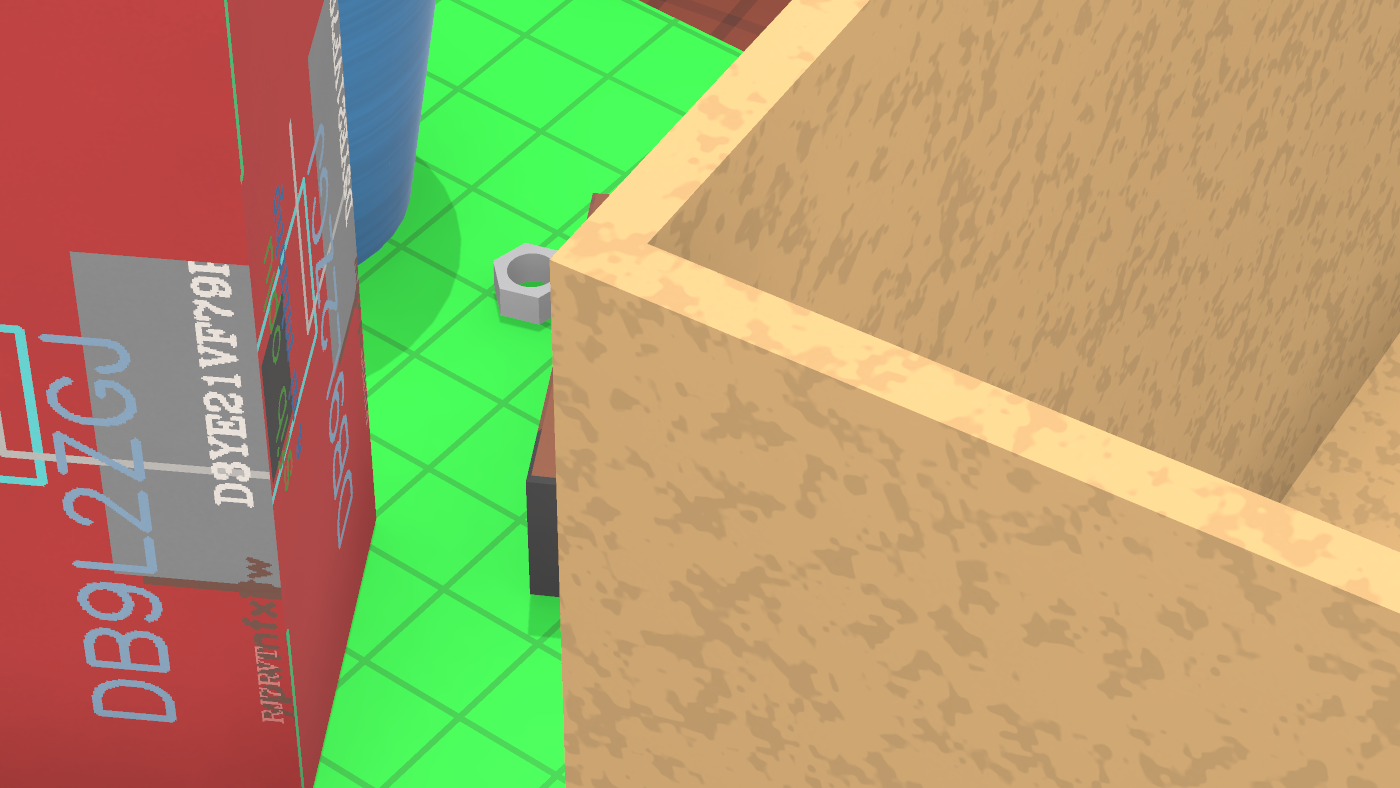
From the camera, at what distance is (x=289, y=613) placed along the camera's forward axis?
0.626 meters

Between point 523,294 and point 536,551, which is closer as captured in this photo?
point 536,551

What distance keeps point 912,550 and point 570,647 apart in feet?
0.189

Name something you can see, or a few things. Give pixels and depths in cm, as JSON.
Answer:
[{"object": "nut", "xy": [519, 272], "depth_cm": 74.5}]

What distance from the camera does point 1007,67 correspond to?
50.6cm

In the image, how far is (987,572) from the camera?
0.421 meters

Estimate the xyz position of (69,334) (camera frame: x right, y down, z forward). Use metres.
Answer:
(-0.089, -0.008, 0.585)

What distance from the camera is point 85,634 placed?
630 mm

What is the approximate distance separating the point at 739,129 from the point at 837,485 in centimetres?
4.3

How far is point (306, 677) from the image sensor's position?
0.646 meters

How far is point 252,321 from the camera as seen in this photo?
57.9 cm

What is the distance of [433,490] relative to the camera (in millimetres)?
710

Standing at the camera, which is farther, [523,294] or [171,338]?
[523,294]

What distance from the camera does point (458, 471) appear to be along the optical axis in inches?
28.08

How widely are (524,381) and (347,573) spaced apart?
66 mm

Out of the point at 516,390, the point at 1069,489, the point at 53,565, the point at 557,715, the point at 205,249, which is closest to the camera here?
the point at 1069,489

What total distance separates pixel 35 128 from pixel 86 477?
6.7 cm

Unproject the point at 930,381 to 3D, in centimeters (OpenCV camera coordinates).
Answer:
(2.3, -0.1, 41.5)
